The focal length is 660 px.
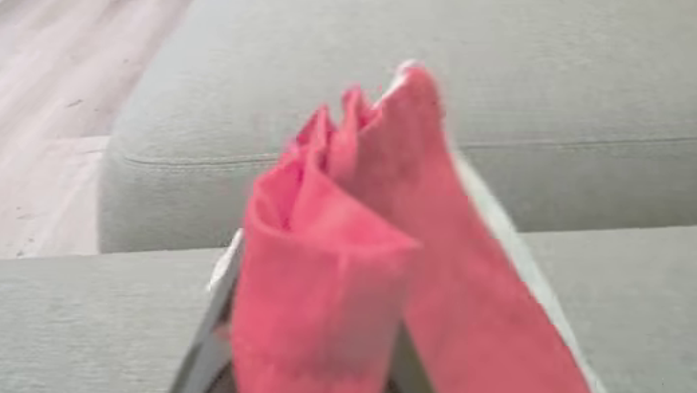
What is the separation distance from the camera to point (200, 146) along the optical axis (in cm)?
49.2

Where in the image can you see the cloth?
(378,270)

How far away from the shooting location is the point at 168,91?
54.1 cm

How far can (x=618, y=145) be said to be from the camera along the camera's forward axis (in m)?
0.467

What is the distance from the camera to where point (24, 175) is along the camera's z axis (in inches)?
44.07

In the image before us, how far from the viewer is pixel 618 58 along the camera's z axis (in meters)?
0.504

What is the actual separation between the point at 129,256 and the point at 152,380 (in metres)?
0.103

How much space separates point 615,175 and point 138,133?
1.167ft

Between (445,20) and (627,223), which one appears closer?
(627,223)

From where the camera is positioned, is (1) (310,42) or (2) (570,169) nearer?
(2) (570,169)

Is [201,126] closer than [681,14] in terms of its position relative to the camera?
Yes

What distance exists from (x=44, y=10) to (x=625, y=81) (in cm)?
177.8

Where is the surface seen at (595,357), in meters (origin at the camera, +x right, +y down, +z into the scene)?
(0.092, 0.061, 0.258)

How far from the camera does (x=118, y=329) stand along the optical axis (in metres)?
0.293

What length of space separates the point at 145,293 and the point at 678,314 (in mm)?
233

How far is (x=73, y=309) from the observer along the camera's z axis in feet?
1.017

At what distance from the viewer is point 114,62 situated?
1.467 meters

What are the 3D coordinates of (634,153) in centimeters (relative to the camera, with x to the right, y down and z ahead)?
(19.5, -3.0, 46.7)
